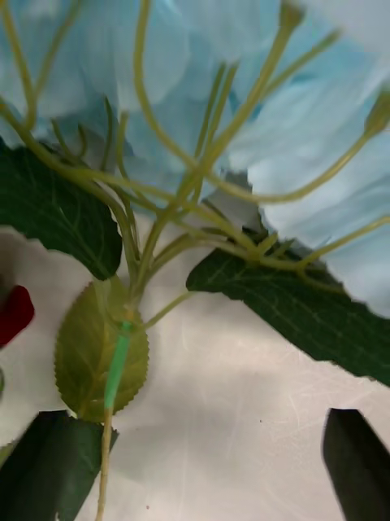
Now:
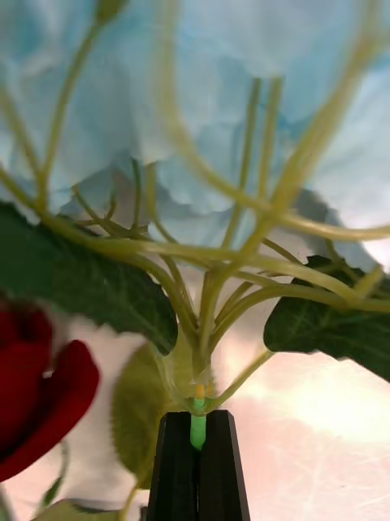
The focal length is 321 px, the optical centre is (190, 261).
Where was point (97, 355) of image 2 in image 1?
[40, 301]
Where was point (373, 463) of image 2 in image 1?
[286, 398]
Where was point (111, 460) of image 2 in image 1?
[57, 401]
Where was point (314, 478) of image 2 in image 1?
[235, 414]
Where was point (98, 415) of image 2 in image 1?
[43, 359]
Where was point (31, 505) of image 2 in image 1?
out of view
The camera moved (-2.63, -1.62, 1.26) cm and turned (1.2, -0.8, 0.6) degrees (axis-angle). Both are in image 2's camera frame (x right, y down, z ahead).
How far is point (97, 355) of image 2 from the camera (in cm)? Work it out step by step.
Match in image 1: (40, 301)
Lens distortion: small
Corrected for the turn = (40, 301) rotated by (-1.2, 0.8, -0.6) degrees = (45, 309)
Shift in x = 45 - 97 = -52 px
Pixels from centre = 45 - 190 = -145 px
Depth = (focal length * move right - pixels from centre * move ahead) / shift = (321 * (-2.63) - (-145) * 1.26) / (-52) = (-844.23 - (-182.7)) / (-52) = -661.53 / (-52) = 12.7 cm
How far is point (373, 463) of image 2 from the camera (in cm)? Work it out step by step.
Match in image 1: (286, 398)
Lens distortion: small
Corrected for the turn = (286, 398) rotated by (-1.2, 0.8, -0.6) degrees = (293, 406)
Shift in x = 293 - 373 = -80 px
Pixels from centre = 293 - 190 = 103 px
Depth = (focal length * move right - pixels from centre * move ahead) / shift = (321 * (-2.63) - 103 * 1.26) / (-80) = (-844.23 - 129.78) / (-80) = -974.01 / (-80) = 12.2 cm
